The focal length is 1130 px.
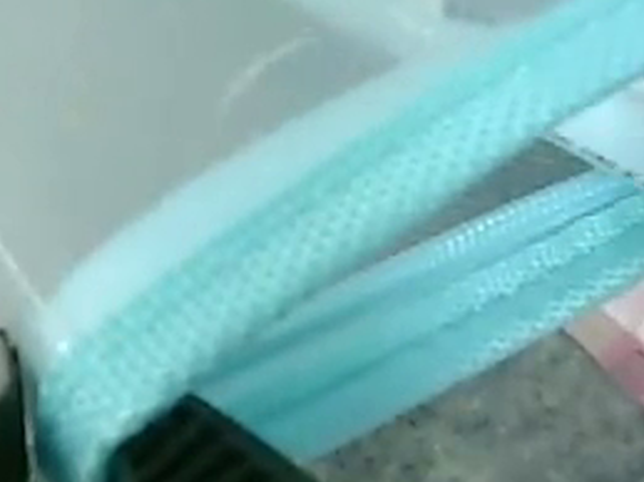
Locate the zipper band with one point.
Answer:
[453,132]

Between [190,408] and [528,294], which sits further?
[528,294]

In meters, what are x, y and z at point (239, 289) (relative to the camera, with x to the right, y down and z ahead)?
(-0.008, 0.005, 0.116)

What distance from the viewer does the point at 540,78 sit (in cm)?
12.9

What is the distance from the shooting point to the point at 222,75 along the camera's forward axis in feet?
0.575

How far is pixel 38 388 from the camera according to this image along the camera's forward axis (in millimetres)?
115

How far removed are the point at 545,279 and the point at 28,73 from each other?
8.3cm

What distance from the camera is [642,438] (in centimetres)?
17.3

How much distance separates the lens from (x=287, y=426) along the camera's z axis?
0.147 meters

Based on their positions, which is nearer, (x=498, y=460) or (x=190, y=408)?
(x=190, y=408)

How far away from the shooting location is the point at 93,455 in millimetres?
111

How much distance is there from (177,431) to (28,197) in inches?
2.25

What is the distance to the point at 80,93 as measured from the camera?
17.1cm

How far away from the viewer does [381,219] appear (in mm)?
123

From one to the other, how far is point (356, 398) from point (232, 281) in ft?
0.133

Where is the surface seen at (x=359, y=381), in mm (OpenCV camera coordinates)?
(5, 18, 150)

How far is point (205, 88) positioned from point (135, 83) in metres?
0.011
